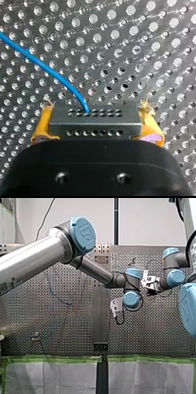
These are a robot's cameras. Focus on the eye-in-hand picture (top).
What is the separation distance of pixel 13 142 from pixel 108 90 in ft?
0.531

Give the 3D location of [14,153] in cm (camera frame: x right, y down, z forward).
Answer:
(-12.2, 8.2, 35.7)

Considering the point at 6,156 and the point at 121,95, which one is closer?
the point at 121,95

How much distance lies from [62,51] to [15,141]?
0.152m

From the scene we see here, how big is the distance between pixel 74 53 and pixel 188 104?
14.0cm

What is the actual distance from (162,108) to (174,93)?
2.2 centimetres

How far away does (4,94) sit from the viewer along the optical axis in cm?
32.3

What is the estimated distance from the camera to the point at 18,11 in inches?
11.03

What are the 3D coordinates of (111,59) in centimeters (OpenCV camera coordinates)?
(1.5, -4.3, 27.4)

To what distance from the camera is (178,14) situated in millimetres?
244

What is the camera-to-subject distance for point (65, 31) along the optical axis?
10.84 inches

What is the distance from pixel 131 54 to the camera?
0.268 meters

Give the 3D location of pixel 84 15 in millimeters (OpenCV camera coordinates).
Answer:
(-14, -88, 264)

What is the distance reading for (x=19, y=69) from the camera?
306mm

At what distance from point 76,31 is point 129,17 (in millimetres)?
59

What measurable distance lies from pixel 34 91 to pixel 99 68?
91mm

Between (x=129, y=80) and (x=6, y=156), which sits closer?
(x=129, y=80)

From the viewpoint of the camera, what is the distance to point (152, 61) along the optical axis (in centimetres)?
26.6

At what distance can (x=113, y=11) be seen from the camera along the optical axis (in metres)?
0.256

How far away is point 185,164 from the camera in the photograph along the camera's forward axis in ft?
0.989

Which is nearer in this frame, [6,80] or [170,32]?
[170,32]
